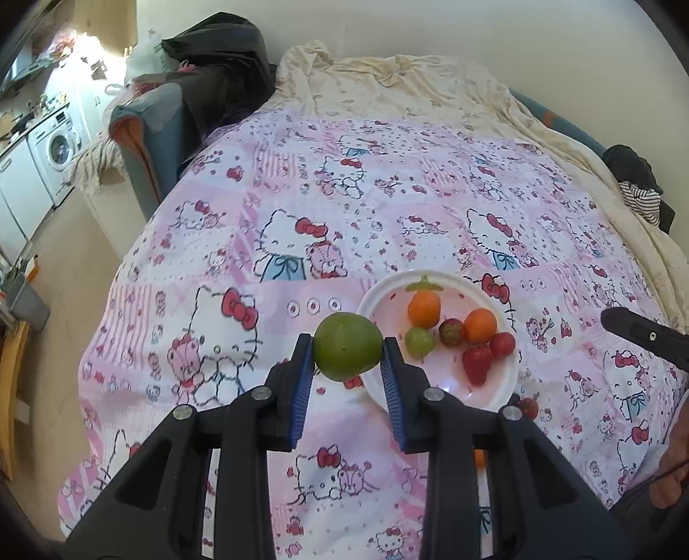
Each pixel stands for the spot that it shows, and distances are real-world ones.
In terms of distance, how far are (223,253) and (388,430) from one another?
0.853ft

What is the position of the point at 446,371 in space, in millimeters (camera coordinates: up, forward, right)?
(-105, 265, 110)

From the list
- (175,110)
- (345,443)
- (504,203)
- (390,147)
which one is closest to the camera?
(345,443)

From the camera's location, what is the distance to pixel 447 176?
492mm

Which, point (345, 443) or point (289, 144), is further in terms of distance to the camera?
point (289, 144)

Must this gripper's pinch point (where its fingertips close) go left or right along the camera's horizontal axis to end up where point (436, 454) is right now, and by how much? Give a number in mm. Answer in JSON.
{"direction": "right", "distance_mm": 24}

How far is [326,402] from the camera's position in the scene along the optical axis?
0.223 metres

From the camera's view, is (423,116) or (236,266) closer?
(236,266)

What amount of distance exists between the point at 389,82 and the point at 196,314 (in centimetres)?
131.6

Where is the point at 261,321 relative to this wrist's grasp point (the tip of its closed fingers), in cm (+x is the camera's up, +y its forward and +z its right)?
(-1.1, 12.7, -8.6)

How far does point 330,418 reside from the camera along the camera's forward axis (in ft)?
0.683

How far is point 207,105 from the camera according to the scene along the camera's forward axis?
52.9 cm

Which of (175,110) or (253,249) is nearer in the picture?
(253,249)

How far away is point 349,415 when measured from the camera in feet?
0.698

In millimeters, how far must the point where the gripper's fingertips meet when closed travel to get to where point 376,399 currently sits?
115

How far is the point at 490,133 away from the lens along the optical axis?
0.816 meters

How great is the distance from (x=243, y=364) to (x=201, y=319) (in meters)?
0.064

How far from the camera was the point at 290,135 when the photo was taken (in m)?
0.540

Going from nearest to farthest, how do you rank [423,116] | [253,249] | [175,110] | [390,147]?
[253,249] → [175,110] → [390,147] → [423,116]

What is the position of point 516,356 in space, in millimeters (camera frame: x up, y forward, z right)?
(-93, 252, 198)

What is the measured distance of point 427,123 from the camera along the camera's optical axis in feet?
2.488

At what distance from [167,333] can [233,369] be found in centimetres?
8.2

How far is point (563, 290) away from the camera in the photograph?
323mm

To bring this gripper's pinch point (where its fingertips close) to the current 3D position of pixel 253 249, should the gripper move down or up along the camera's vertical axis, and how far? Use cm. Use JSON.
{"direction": "up", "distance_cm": 6.8}

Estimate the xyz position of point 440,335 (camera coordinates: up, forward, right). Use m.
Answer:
(-0.067, 0.281, 0.106)

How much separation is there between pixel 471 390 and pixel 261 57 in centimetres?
122.0

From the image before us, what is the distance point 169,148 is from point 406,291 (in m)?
0.451
